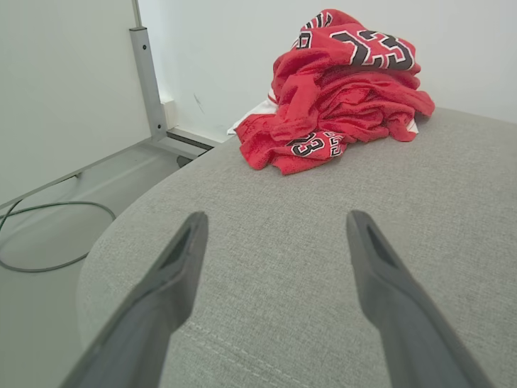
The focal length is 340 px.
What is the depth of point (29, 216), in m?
0.82
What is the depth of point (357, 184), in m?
0.33
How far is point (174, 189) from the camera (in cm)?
34.9
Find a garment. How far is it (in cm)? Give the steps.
Pixel: (347, 96)
Endpoints: (308, 22), (343, 151)
Size in the image = √((343 − 308)² + (151 − 22)²) = 134 px
True size ≈ 15.6 cm
Depth = focal length × true size ÷ size in the image = 340 × 15.6 ÷ 134 = 39.6 cm
